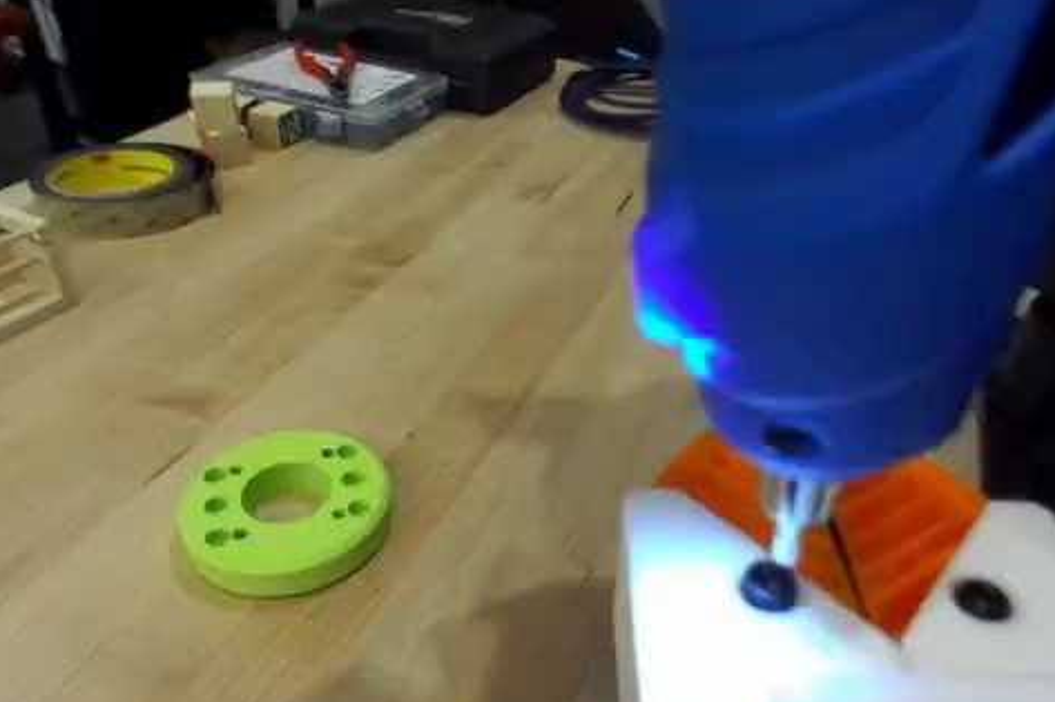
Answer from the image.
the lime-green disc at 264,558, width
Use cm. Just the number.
8.6

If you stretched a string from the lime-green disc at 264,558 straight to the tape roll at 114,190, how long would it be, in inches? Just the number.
15.4

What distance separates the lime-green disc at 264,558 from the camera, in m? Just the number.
0.329

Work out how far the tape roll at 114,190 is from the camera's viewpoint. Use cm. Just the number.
58.2

